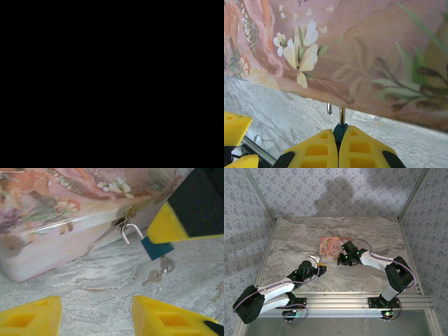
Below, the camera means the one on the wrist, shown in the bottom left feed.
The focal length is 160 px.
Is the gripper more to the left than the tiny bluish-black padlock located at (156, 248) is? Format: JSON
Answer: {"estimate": true}
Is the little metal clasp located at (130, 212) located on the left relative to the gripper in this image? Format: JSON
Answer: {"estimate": false}
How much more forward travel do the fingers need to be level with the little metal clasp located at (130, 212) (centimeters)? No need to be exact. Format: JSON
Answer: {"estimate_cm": 10}
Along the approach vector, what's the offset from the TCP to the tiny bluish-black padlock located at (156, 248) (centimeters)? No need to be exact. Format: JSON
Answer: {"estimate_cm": 7}
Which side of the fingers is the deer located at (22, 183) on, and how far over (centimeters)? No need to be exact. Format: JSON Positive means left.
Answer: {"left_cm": 6}
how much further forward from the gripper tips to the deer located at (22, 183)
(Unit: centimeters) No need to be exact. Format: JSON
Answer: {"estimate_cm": 6}
